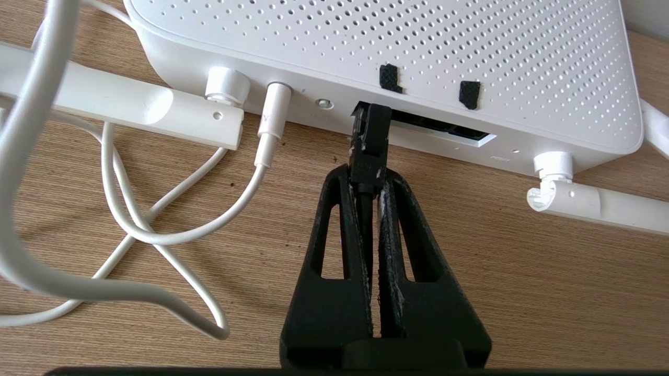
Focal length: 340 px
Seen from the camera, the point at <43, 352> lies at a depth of 0.098m.
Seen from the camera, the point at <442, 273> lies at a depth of 0.083m.
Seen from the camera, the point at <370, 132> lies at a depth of 0.110m.
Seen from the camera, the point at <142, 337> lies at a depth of 0.105m.
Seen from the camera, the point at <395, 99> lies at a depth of 0.109m.
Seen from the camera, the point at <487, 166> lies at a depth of 0.152m.
